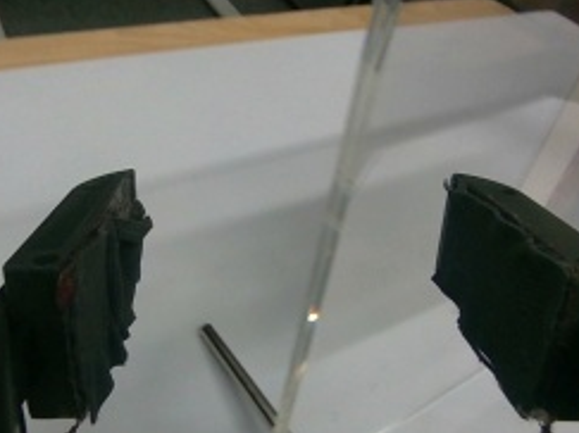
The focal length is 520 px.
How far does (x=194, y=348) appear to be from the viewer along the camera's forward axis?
0.212m

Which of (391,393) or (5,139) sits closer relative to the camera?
(391,393)

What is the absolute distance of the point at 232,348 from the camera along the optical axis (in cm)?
21.6

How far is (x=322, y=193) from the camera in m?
0.297

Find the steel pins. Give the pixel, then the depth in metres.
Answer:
(253, 393), 0.204 metres

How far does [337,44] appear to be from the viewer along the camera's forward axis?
430 millimetres

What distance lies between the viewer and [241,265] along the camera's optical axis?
9.73 inches

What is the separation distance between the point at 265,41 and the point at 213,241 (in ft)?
0.703

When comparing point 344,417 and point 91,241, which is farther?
point 344,417

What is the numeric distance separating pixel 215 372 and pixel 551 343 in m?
0.152

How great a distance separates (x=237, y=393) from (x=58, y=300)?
148mm

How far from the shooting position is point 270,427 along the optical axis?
0.653ft

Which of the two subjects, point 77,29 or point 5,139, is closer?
point 5,139

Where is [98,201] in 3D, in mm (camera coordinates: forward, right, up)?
(87, -33, 3)

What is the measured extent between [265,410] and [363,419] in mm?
40

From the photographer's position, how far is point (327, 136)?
33.7cm

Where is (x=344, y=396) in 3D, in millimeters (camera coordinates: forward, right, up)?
(215, 22, -73)

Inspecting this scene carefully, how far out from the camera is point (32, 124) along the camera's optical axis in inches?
10.81
